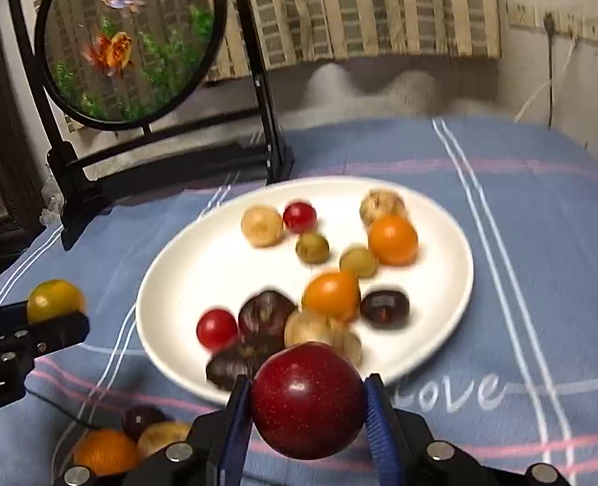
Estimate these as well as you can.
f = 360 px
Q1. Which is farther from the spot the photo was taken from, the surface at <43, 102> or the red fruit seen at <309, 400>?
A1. The surface at <43, 102>.

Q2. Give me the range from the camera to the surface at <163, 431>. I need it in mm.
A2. 161 mm.

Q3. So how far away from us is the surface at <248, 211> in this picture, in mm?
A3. 326 mm.

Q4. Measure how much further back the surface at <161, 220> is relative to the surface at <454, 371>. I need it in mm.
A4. 250 mm.

